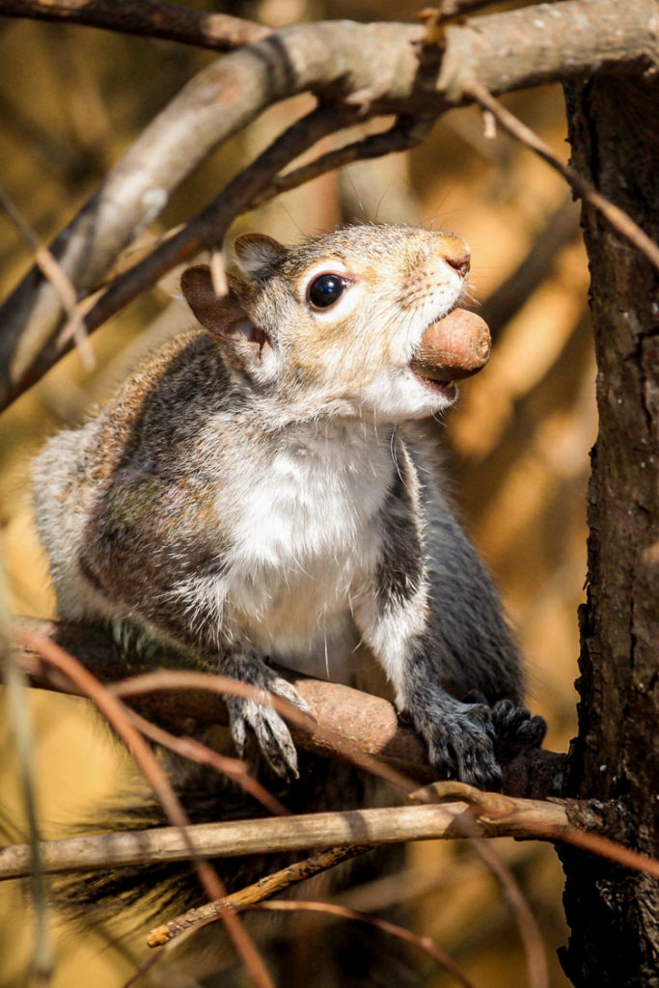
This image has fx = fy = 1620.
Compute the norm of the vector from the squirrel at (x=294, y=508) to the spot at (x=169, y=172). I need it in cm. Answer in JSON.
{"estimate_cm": 12.8}
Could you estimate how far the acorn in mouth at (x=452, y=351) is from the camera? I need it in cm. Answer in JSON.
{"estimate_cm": 34.5}
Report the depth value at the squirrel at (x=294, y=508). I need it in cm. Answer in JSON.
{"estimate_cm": 37.8}
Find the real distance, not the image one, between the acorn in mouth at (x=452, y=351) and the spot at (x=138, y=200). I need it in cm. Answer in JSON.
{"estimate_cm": 10.2}
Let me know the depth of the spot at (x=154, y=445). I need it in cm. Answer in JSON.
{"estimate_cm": 40.2}
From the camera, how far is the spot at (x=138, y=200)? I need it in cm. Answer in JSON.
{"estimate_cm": 26.2}
